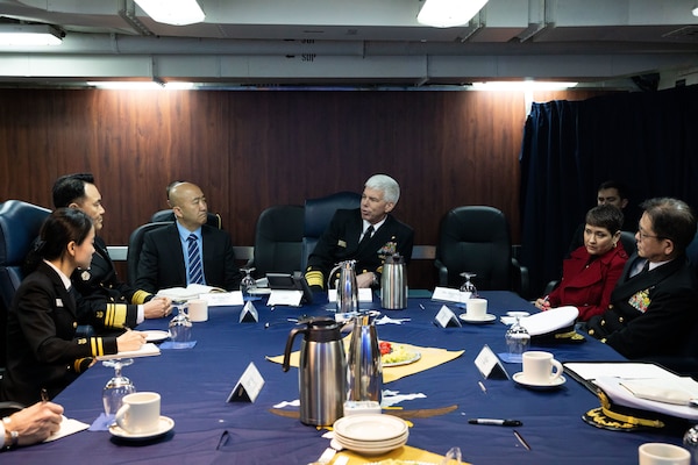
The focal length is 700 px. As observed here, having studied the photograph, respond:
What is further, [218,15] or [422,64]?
[422,64]

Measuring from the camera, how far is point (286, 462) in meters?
1.56

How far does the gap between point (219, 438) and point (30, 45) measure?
4416mm

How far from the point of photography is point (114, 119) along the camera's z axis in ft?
19.6

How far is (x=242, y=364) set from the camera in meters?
2.40

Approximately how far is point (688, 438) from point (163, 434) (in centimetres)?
118

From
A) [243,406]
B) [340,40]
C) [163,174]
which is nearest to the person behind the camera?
[243,406]

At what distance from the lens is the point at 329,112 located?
19.8 ft

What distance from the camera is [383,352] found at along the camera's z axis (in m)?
2.39

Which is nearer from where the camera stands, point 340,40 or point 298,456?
point 298,456

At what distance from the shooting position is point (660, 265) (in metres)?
3.18

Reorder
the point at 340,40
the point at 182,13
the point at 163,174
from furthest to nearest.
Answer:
the point at 163,174, the point at 340,40, the point at 182,13

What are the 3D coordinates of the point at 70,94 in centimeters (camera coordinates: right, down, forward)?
(-238, -118, 593)

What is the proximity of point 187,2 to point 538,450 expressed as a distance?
3096mm

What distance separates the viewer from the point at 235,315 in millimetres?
3285

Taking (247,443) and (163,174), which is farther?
(163,174)

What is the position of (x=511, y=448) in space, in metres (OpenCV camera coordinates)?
(0.38, 0.50, 1.62)

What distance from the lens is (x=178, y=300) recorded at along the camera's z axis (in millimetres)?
3498

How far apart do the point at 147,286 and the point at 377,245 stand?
1.50m

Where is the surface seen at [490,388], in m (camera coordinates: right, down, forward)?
(0.42, 0.47, 2.08)

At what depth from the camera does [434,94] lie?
6059 mm

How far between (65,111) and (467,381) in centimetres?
494

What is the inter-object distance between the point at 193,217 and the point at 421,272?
8.05 ft
